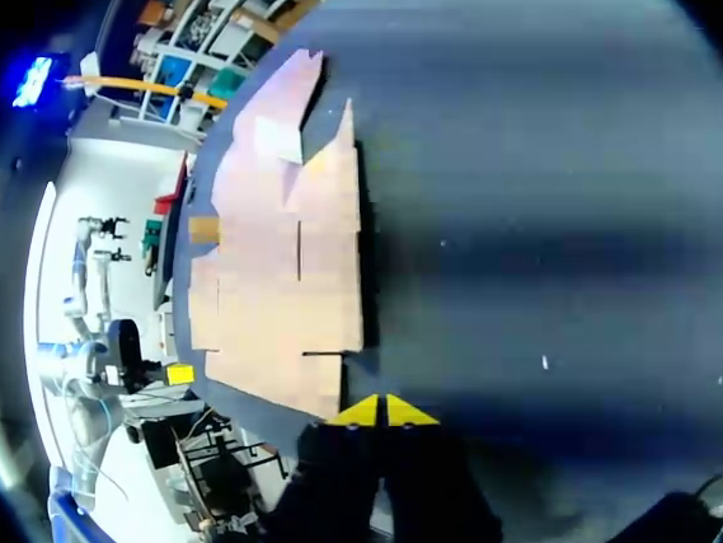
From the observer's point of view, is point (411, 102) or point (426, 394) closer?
point (426, 394)

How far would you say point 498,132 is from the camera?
96 millimetres

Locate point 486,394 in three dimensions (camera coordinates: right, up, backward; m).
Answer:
(0.049, -0.048, -0.088)

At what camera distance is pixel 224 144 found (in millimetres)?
426

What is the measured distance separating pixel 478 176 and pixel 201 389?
0.508 metres

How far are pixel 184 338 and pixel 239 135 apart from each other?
0.432 m

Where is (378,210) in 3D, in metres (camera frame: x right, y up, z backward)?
(0.008, 0.032, -0.137)

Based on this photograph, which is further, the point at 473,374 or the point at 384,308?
the point at 384,308

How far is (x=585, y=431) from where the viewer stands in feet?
0.188

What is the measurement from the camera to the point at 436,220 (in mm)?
113

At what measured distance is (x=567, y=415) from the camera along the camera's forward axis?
0.211 feet

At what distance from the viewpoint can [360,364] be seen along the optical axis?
134 millimetres

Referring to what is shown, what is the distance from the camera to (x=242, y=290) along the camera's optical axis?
0.810 feet

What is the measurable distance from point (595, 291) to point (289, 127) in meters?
0.257

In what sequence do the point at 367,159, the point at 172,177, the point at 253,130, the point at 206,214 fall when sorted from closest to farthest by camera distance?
the point at 367,159, the point at 253,130, the point at 206,214, the point at 172,177

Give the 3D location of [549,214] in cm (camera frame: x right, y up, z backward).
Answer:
(7.0, 2.3, -8.0)

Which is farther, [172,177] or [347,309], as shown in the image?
[172,177]

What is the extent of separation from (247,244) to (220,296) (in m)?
0.096

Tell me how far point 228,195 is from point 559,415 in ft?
1.265

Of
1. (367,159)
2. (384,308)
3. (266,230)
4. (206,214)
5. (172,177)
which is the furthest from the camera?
(172,177)

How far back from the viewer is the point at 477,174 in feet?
0.334

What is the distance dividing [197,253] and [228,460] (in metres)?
2.639

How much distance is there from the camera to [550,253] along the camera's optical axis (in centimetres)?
7.9
